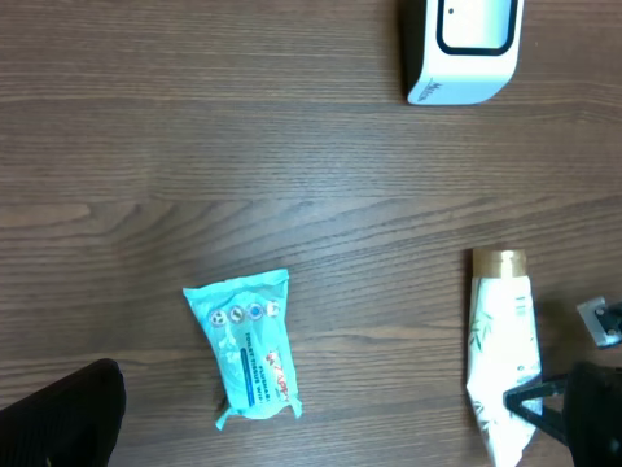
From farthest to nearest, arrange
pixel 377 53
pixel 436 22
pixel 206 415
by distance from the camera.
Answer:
pixel 377 53, pixel 206 415, pixel 436 22

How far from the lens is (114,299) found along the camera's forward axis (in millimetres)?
360

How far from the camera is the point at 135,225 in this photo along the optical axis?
36.5cm

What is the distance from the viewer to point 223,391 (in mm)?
370

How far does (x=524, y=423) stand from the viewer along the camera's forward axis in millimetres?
374

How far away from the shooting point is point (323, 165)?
39.1cm

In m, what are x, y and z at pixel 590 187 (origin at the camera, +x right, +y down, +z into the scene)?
(0.302, -0.050, 0.433)

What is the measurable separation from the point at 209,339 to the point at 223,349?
1.5cm

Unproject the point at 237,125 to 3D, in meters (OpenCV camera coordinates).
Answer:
(-0.065, -0.097, 0.381)

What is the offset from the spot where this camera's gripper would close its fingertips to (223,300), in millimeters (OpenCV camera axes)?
(-78, 22, 262)

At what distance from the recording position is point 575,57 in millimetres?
437

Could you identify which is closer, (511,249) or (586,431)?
(586,431)

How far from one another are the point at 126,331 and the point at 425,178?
0.991 ft

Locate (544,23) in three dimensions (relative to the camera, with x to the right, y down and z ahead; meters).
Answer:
(0.251, -0.225, 0.432)

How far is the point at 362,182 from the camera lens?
0.396 meters

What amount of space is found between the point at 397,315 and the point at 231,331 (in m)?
0.154

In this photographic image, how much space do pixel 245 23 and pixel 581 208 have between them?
0.388 metres

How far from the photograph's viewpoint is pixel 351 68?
399 millimetres

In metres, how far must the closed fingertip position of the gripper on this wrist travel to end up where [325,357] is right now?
0.300

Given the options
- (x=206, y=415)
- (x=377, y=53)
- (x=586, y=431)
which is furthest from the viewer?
(x=377, y=53)

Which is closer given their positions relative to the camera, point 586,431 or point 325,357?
point 586,431

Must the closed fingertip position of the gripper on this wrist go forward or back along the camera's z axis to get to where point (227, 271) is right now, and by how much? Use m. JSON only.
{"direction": "forward", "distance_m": 0.280}

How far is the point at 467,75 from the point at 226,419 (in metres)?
0.362

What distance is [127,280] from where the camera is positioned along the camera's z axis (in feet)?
1.189

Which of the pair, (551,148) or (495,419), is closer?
(495,419)

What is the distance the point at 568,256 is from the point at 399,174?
20.4 centimetres

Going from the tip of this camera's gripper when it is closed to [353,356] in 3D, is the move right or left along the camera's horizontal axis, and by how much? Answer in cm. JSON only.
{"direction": "right", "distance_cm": 3.4}
